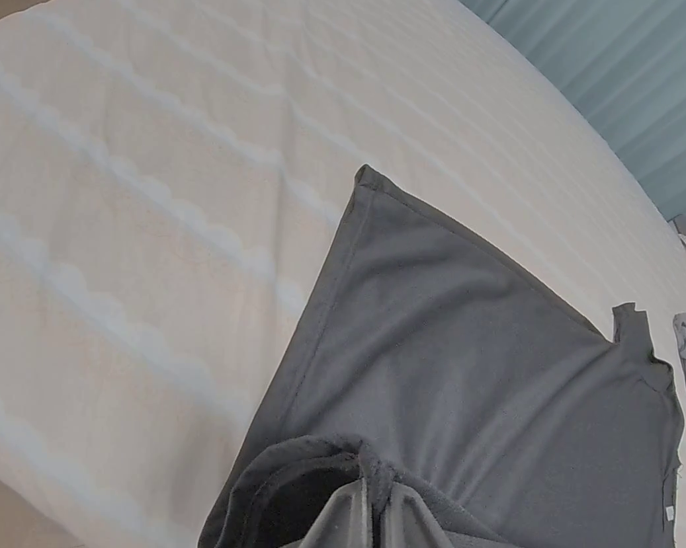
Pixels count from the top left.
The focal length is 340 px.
From the viewpoint of this photo, pixel (x=274, y=392) is 18.1 cm away.
From the viewpoint of this photo, pixel (x=494, y=353) is 26.1 cm away.
From the viewpoint of this photo, pixel (x=253, y=408) is 17.4 cm away.
From the viewpoint of this photo, pixel (x=542, y=529) is 20.2 cm away.
From the viewpoint of this photo, pixel (x=616, y=91) is 109.5 cm away.
From the viewpoint of this photo, pixel (x=549, y=221) is 43.1 cm away.
From where the picture was taken, pixel (x=346, y=186) is about 28.1 cm away.
